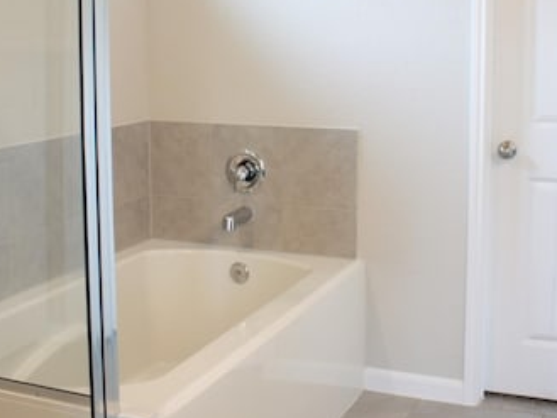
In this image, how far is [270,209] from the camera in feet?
11.1

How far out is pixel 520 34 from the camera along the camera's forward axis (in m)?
2.99

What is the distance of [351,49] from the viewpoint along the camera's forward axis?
3159mm

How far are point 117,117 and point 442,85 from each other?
3.88 ft

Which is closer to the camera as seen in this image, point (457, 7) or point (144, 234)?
point (457, 7)

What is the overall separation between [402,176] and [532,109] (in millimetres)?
501

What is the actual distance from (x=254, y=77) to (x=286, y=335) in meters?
1.07

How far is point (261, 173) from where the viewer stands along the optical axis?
3.36 metres

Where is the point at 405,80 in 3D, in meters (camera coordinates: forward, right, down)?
(3.11, 0.44, -0.44)

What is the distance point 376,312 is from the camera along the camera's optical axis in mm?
3318

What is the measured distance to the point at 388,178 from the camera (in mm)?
3202

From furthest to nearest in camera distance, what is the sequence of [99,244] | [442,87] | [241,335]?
[442,87]
[241,335]
[99,244]

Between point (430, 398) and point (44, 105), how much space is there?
1.78 metres

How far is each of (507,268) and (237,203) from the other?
1.01 m

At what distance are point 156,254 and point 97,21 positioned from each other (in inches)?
61.0

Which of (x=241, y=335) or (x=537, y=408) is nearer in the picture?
(x=241, y=335)

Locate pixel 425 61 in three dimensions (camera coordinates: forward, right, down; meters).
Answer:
(3.07, 0.50, -0.50)

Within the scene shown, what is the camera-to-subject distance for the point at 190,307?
3.40 meters

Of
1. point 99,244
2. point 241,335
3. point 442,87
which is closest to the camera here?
point 99,244

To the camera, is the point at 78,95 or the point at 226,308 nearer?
the point at 78,95

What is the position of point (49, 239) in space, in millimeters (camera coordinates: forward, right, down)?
(2266, -558, 73)

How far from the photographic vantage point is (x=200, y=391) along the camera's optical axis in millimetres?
2222

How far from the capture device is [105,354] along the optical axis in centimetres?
212
